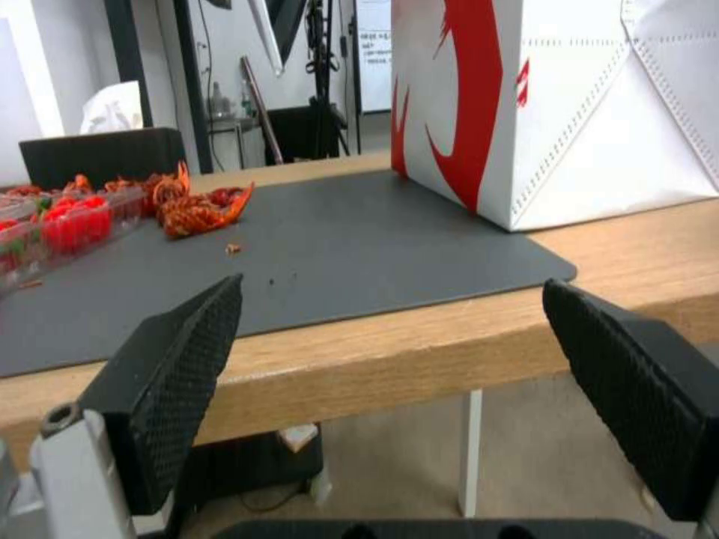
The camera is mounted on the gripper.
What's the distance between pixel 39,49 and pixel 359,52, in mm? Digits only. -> 2076
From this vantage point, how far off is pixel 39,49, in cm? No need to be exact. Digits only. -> 66
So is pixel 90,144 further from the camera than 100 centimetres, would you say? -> No.
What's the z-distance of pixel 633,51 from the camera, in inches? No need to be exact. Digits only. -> 10
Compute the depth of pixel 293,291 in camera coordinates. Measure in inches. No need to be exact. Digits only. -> 9
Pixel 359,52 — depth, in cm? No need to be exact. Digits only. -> 248
